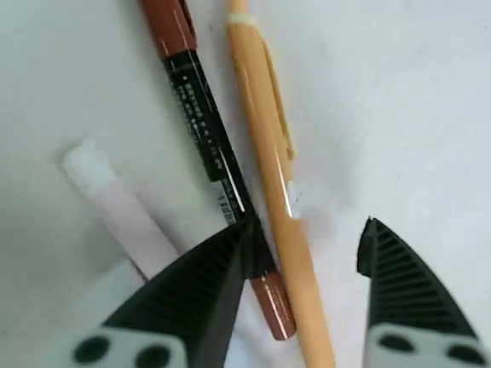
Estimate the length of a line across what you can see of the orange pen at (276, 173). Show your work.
Actual size ~ 1.1 cm
Edges: (261, 177), (291, 170)
Size in pixels = sqrt((291 - 261)**2 + (177 - 170)**2) = 31 px
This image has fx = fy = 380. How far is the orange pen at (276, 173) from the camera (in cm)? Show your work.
Depth = focal length * actual size / size in pixels = 380 * 1.1 / 31 = 13.5 cm
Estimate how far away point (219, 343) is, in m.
0.097
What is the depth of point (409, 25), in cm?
14.6
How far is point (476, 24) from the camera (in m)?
0.149
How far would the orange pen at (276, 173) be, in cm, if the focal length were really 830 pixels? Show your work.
Depth = focal length * actual size / size in pixels = 830 * 1.1 / 31 = 29.5 cm
